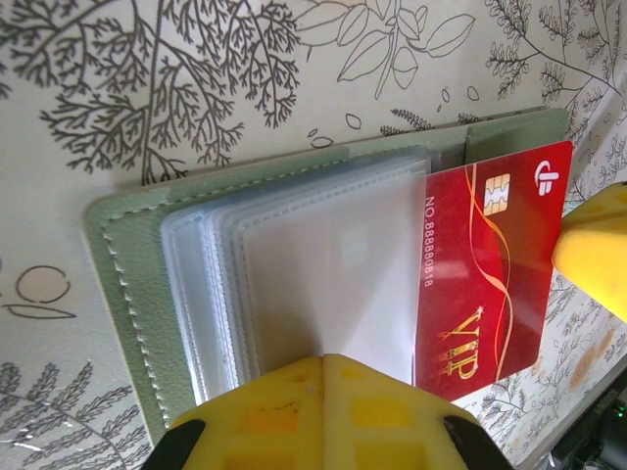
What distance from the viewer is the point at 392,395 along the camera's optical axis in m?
0.071

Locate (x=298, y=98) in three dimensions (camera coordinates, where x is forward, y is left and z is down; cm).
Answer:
(8.2, 0.4, -3.0)

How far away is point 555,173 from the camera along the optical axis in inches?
4.40

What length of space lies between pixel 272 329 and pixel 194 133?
0.138ft

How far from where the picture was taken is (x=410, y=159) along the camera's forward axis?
95 millimetres

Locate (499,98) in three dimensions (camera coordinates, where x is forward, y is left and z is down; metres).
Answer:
(0.124, -0.060, -0.045)

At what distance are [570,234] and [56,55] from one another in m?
0.134

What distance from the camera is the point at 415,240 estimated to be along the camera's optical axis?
9.9cm

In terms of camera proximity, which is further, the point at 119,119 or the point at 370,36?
the point at 370,36

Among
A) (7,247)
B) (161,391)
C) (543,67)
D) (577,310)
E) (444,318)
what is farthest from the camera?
(577,310)

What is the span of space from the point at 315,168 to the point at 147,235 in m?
0.038

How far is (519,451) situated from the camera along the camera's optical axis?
0.277 metres

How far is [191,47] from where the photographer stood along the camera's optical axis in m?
0.067

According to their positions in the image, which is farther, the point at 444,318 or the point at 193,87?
the point at 444,318

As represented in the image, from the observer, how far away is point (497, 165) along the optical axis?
102 millimetres

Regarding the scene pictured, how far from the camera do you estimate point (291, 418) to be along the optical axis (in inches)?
2.55

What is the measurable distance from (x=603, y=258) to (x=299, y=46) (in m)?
0.100
